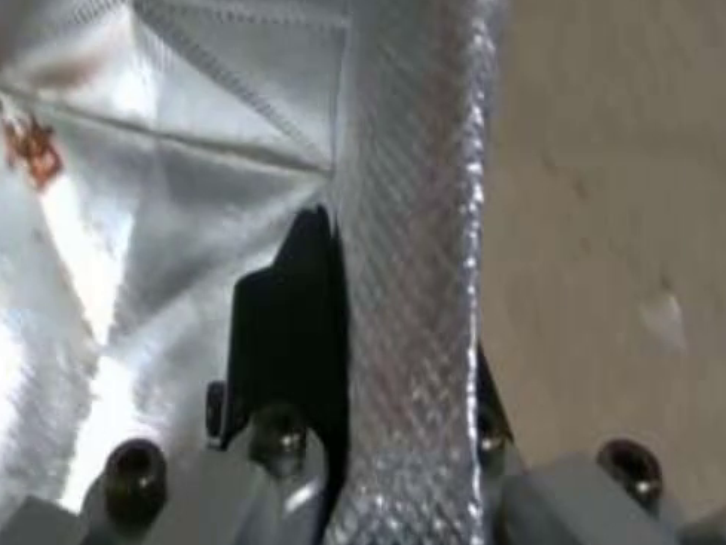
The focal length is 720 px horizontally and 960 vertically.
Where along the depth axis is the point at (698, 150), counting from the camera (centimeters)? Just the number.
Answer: 46.8
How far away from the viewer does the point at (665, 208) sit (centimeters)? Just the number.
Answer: 44.0
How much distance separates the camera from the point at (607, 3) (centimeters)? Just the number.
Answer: 49.8
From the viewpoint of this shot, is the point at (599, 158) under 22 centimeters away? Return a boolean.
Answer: false
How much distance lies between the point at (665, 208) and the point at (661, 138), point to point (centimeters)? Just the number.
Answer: 4.1
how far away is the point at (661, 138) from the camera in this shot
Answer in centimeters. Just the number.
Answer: 46.3
